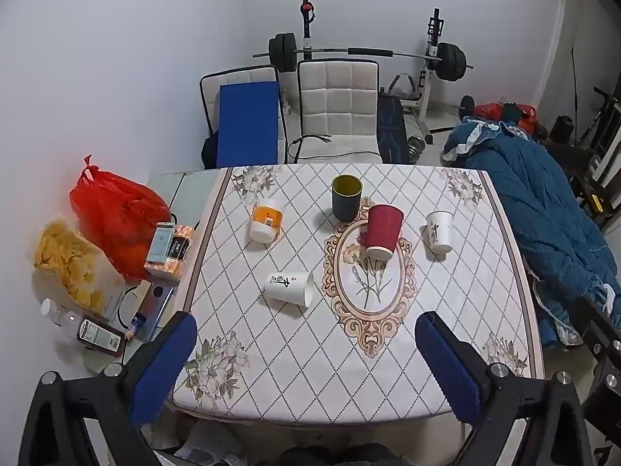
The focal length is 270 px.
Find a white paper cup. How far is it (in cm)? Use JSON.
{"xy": [439, 222], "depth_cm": 56.8}
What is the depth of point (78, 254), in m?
0.43
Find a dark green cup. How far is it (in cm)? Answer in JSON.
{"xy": [347, 187], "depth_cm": 61.6}
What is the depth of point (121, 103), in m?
0.62
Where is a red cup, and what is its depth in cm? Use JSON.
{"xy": [385, 219], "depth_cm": 56.9}
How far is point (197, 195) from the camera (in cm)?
76.3
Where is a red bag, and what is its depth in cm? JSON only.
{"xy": [119, 212], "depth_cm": 54.0}
